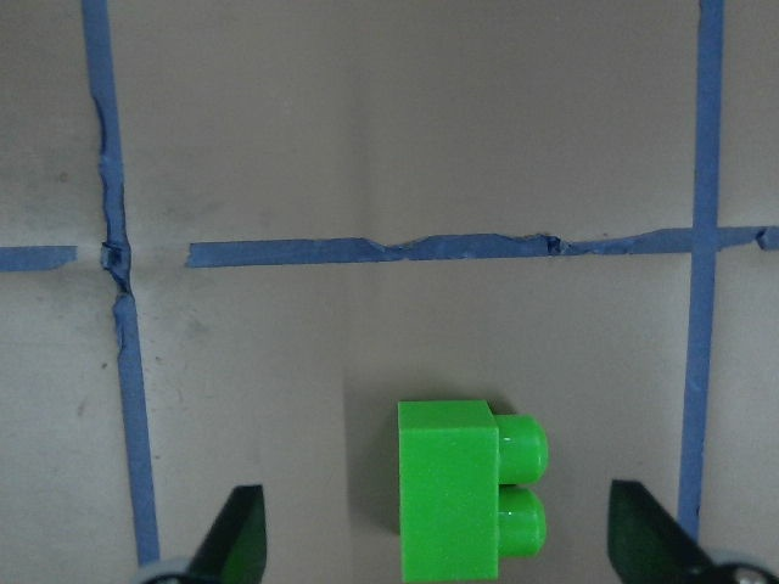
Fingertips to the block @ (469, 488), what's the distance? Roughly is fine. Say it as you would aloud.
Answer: Two inches.
